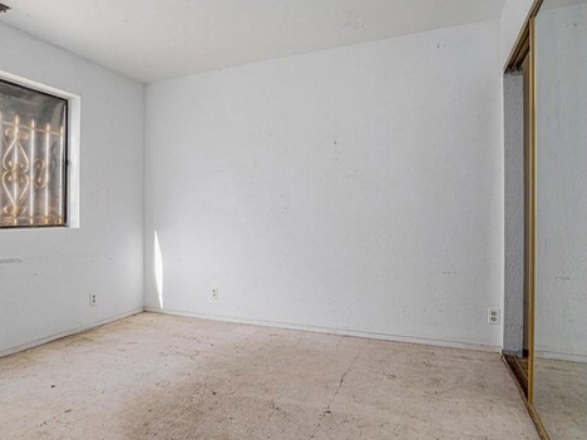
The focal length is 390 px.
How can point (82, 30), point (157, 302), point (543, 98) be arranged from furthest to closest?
point (157, 302)
point (82, 30)
point (543, 98)

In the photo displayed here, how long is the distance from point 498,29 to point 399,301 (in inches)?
96.2

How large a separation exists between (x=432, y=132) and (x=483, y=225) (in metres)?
0.91

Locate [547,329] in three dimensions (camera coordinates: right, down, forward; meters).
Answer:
(1.22, 0.53, 2.02)

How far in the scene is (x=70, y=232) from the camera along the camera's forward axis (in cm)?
363

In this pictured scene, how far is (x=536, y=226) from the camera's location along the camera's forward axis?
2.24 meters

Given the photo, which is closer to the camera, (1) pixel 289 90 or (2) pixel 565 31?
(2) pixel 565 31

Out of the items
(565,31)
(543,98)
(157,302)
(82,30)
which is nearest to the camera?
(565,31)

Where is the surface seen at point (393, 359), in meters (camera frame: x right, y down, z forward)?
(0.79, 1.12, 3.22)

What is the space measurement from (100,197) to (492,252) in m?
3.76

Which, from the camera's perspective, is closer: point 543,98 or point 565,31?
point 565,31

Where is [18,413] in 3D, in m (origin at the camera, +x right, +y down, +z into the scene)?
(-1.61, 1.13, 2.13)

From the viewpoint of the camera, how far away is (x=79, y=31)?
3292 mm

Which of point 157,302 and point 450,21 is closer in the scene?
point 450,21

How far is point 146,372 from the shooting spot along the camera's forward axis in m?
2.78

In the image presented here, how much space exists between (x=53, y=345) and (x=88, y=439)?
1785 mm

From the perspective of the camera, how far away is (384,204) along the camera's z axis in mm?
3730

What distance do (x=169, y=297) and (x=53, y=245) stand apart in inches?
58.8

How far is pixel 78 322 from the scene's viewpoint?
3697 millimetres

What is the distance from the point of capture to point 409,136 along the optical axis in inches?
145

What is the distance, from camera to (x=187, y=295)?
4.44 m

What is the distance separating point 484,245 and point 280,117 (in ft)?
7.33

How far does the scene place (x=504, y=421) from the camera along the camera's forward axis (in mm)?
2287
